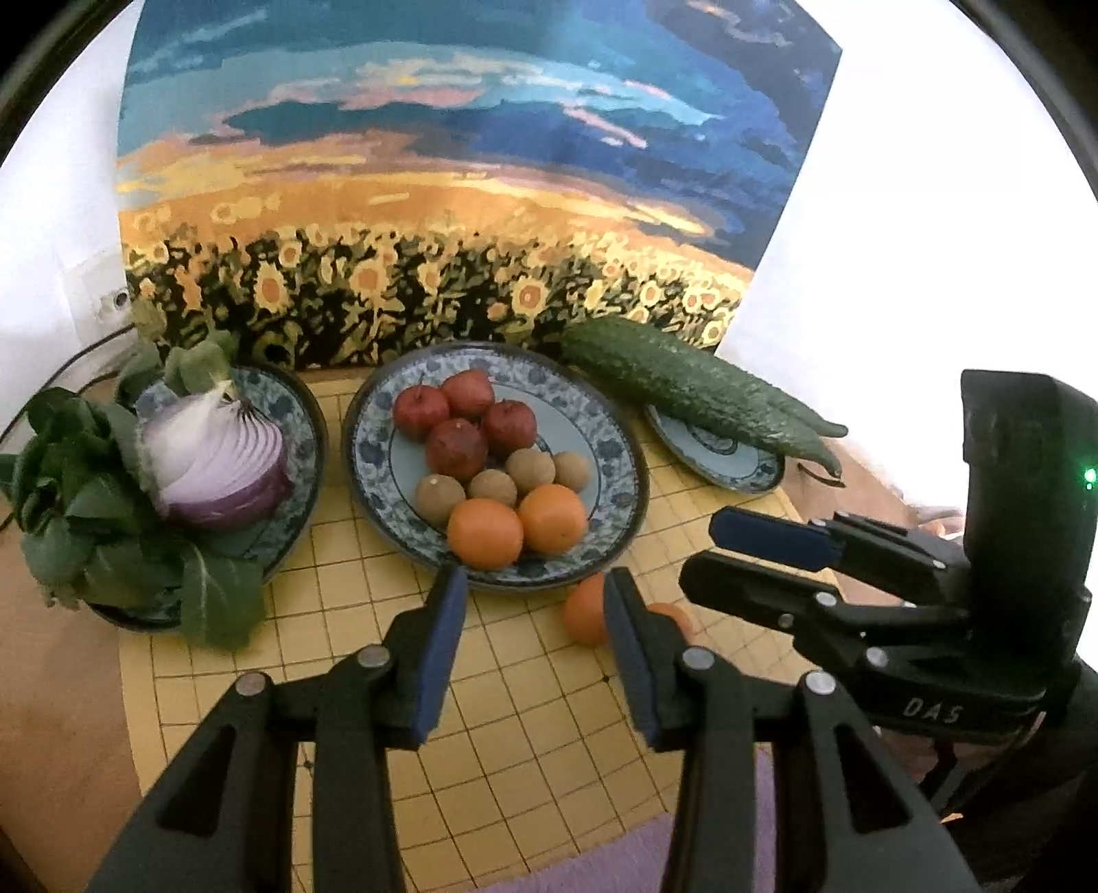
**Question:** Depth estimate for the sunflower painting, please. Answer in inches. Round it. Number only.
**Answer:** 7

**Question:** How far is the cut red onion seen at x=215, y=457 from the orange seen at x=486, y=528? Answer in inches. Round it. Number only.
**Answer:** 5

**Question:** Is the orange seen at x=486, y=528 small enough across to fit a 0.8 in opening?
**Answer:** No.

